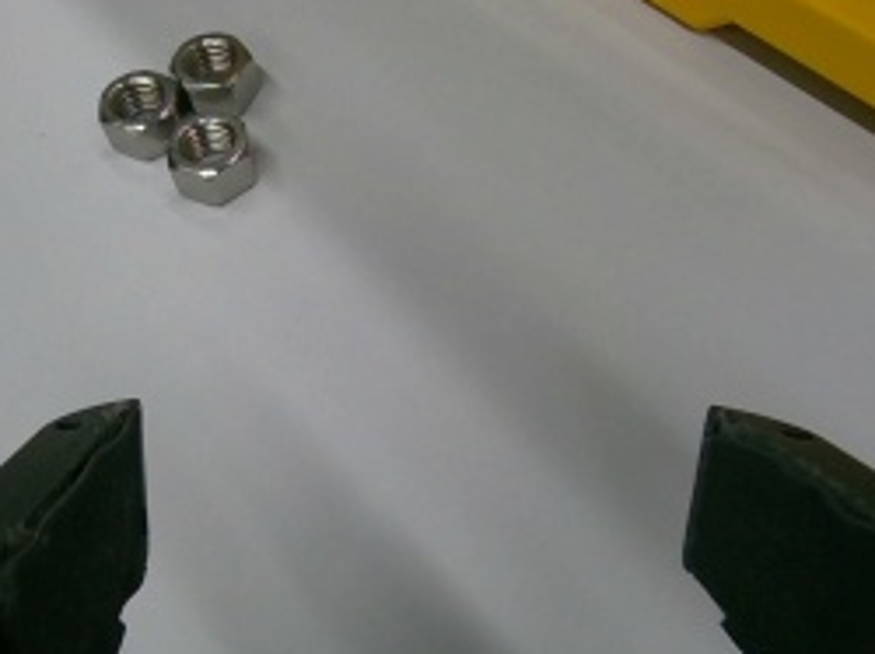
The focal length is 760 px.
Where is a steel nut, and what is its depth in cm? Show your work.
Position in the image: (215, 71)
Edge pixels: (187, 92), (251, 55)
Size in the image = sqrt((251 - 187)^2 + (92 - 55)^2) = 74 px
Actual size: about 2.0 cm
Distance = focal length * actual size / size in the image = 760 * 2.0 / 74 = 20.5 cm
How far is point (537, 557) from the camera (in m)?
0.153
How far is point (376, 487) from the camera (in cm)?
16.2
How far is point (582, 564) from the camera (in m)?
0.151
